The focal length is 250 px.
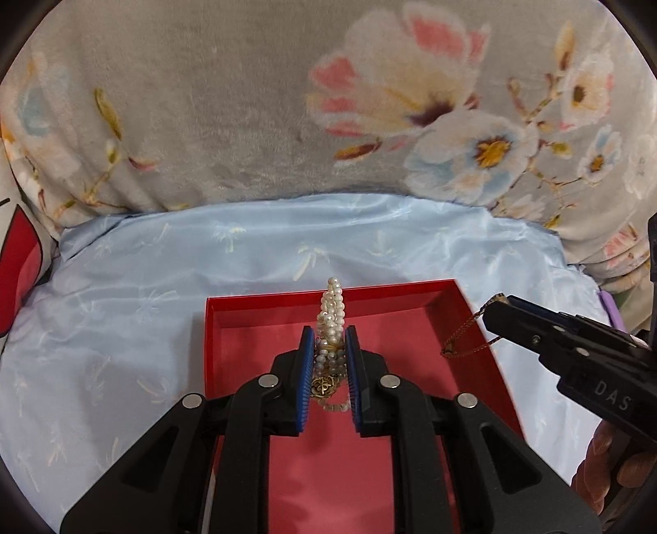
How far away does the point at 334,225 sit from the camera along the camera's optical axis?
30.5cm

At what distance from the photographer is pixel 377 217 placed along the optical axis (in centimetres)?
32.5

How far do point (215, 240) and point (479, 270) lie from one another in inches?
13.17

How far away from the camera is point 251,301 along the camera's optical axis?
0.637 feet

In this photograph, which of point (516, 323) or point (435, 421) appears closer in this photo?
point (435, 421)

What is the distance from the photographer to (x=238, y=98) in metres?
0.192

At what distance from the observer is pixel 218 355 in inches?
7.40

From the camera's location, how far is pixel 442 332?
0.836ft

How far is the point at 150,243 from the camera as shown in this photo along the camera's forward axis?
23.5cm

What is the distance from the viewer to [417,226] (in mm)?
321

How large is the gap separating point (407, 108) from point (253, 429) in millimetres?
293

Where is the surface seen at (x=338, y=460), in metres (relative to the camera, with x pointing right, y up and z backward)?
(0.008, -0.153, -0.157)

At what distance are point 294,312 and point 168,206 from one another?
8.84 inches

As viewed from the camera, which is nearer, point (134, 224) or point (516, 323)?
point (516, 323)

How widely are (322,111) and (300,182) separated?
103 millimetres

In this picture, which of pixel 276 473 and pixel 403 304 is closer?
pixel 276 473

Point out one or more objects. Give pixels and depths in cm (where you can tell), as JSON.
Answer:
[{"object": "red tray", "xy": [411, 341], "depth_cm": 24.2}, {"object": "pearl bracelet", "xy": [331, 308]}, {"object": "blue cloth", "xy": [123, 329], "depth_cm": 17.9}]

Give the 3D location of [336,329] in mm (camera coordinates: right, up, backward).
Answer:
(4, -32, -125)
